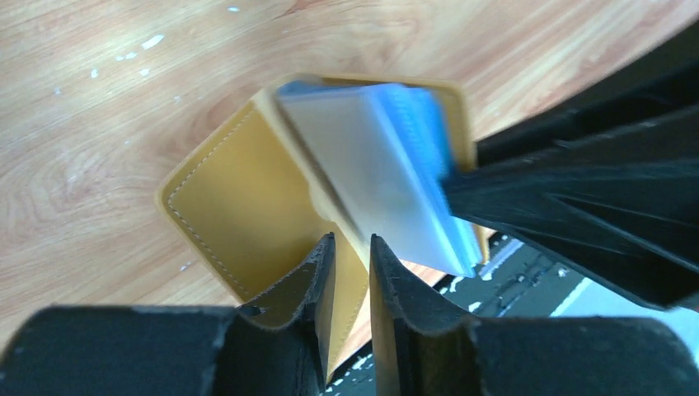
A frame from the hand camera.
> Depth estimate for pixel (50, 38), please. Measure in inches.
Looks like 5.3 inches.
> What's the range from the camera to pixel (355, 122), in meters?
Somewhere near 0.116 meters.
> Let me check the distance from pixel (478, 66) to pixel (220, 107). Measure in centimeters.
Best guess: 16.9 centimeters.
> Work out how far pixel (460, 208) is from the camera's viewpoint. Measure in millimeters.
Roughly 126 millimeters from the viewpoint.
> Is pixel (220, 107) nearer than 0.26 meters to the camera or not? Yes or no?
Yes
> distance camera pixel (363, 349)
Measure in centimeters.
It's roughly 24.5 centimeters from the lens.
